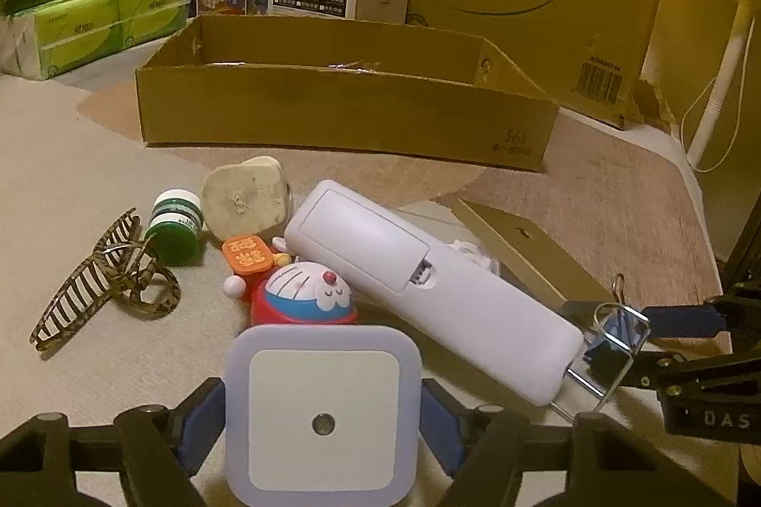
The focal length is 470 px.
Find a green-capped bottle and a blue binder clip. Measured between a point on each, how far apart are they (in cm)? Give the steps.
Green-capped bottle: pixel (177, 226), depth ~ 23.6 cm
Blue binder clip: pixel (615, 334), depth ~ 17.1 cm
Offset across the image ~ 21.0 cm
Depth offset = 23.6 - 17.1 = 6.5 cm
Distance = sqrt(offset across the image**2 + depth offset**2) = sqrt(21.0**2 + 6.5**2) = 22.0 cm
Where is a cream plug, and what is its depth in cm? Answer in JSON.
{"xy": [242, 195], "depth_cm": 25.1}
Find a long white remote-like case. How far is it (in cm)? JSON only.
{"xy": [429, 285], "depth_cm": 19.4}
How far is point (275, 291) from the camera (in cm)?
18.8
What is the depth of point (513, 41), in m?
0.501
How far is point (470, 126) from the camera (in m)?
0.338
